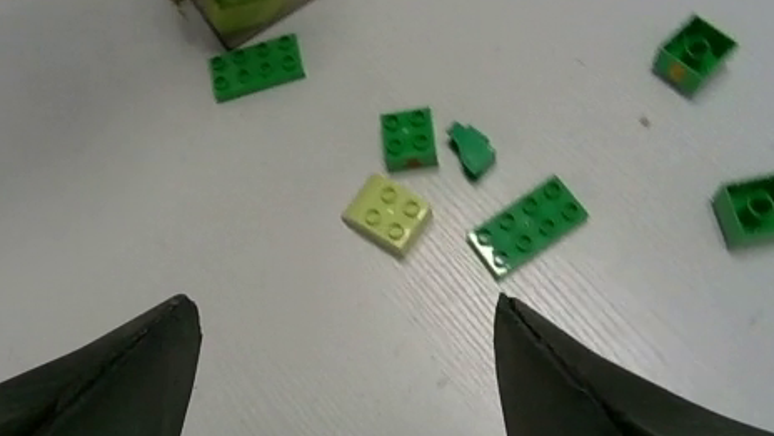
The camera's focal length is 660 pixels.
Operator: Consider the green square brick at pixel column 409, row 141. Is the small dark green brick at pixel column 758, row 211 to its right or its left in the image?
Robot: right
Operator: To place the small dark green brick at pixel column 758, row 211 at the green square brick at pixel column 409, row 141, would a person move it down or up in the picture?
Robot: up
